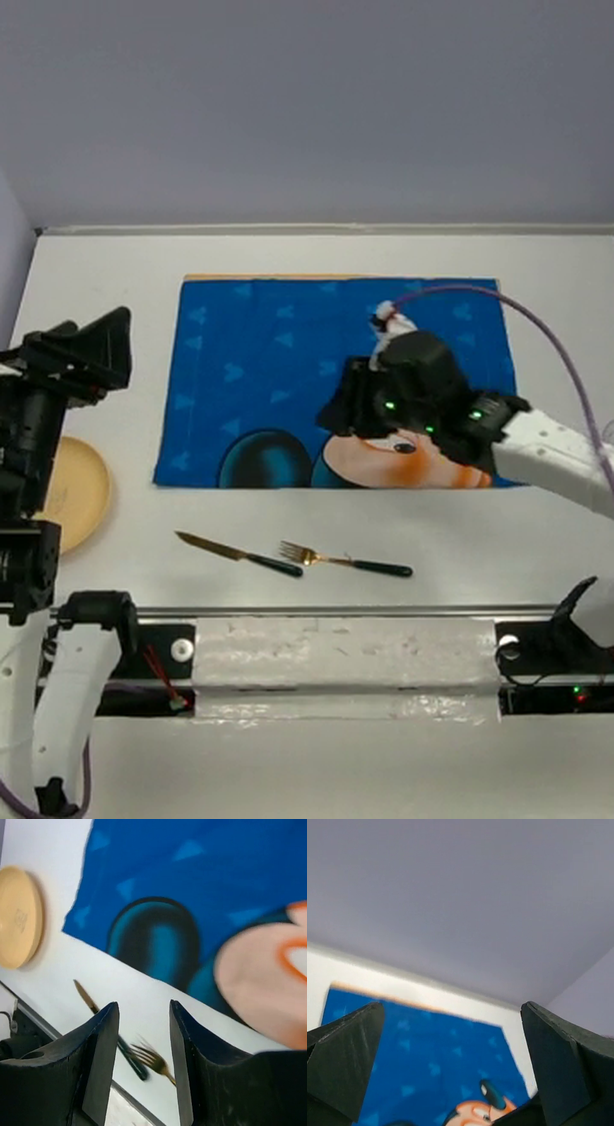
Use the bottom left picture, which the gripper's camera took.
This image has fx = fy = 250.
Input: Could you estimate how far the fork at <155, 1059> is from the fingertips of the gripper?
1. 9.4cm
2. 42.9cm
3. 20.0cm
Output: 3.
